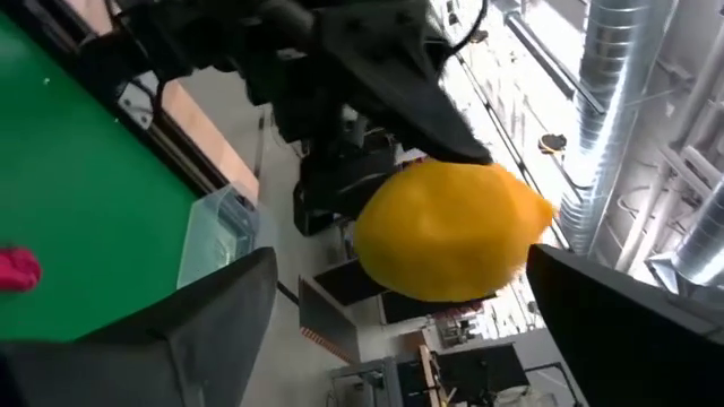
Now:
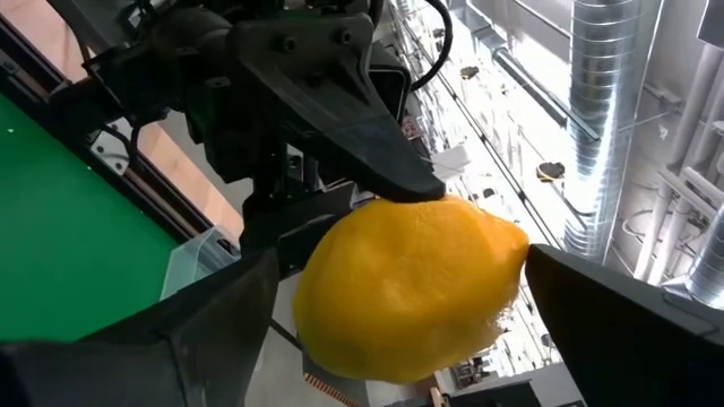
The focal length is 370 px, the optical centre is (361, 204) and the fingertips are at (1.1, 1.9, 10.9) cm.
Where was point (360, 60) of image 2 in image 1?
[418, 40]
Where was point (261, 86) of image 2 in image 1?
[342, 67]
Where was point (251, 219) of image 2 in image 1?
[309, 177]
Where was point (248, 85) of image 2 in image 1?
[326, 62]
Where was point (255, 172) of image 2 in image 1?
[314, 134]
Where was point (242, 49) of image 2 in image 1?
[326, 35]
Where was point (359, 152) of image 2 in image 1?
[420, 122]
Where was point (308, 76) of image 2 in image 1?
[374, 53]
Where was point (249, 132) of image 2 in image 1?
[312, 100]
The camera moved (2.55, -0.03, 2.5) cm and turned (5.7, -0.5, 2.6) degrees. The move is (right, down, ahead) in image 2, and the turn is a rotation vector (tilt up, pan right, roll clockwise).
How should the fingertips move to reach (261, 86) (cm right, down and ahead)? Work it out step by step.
In image 1: (342, 67)
Lens distortion: small
Corrected for the turn = (342, 67) rotated by (-5.7, 0.5, -2.6) degrees = (341, 108)
Parallax in x = 341 - 261 = 80 px
Pixels from centre = 341 - 361 = -20 px
Depth = (focal length · move right - pixels from centre · move ahead) / parallax = (370 · 2.55 - (-20) · 2.5) / 80 = (943.5 - (-50)) / 80 = 993.5 / 80 = 12.4 cm
Right of the camera = (x - centre x) · depth / focal length = (261 - 361) · 12.4 / 370 = -3.4 cm
Down from the camera = (y - centre y) · depth / focal length = (86 - 204) · 12.4 / 370 = -4.0 cm
From the fingertips = (right, down, depth) - fingertips = (-3.4, -4.0, 12.4) - (1.1, 1.9, 10.9) = (-4.5, -5.9, 1.5) cm
Between the fingers? no
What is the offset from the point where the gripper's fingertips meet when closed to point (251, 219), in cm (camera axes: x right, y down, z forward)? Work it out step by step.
In image 1: (309, 177)
Lens distortion: small
Corrected for the turn = (309, 177) rotated by (-5.7, 0.5, -2.6) degrees = (312, 216)
Parallax in x = 312 - 251 = 61 px
Pixels from centre = 312 - 361 = -49 px
Depth = (focal length · move right - pixels from centre · move ahead) / parallax = (370 · 2.55 - (-49) · 2.5) / 61 = (943.5 - (-122.5)) / 61 = 1066 / 61 = 17.5 cm
Right of the camera = (x - centre x) · depth / focal length = (251 - 361) · 17.5 / 370 = -5.2 cm
Down from the camera = (y - centre y) · depth / focal length = (219 - 204) · 17.5 / 370 = 0.7 cm
From the fingertips = (right, down, depth) - fingertips = (-5.2, 0.7, 17.5) - (1.1, 1.9, 10.9) = (-6.3, -1.2, 6.6) cm
Between the fingers? no
